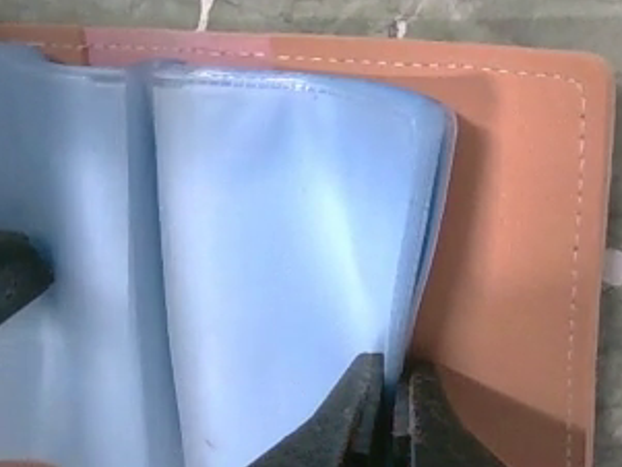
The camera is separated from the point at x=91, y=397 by 18 cm.
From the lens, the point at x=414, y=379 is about 13 cm away.
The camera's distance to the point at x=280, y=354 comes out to 16 cm.
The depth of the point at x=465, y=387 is 14 cm.
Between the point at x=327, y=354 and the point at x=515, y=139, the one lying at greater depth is the point at x=327, y=354.
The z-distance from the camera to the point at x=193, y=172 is 15 cm.
